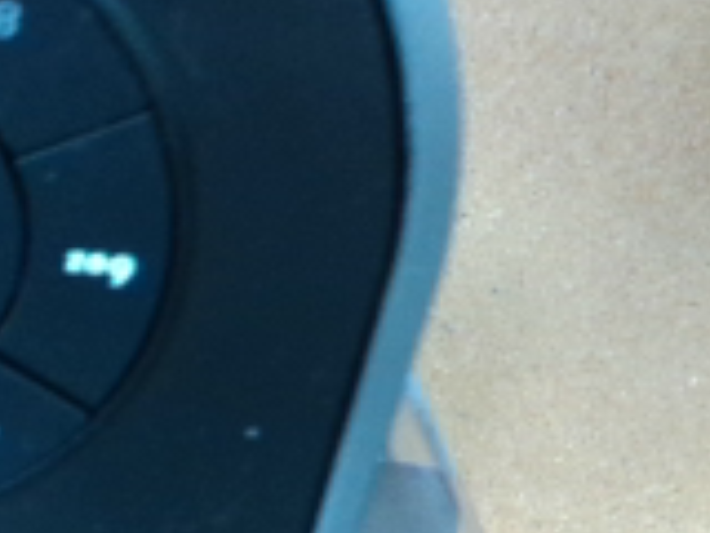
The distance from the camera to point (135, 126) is 0.12 meters.
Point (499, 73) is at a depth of 0.47 meters.
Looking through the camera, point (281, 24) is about 0.12 meters away.
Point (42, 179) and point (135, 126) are 0.01 meters apart.
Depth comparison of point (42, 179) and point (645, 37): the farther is point (645, 37).
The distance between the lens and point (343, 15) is 0.12 meters.
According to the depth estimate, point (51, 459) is 0.13 meters from the camera.
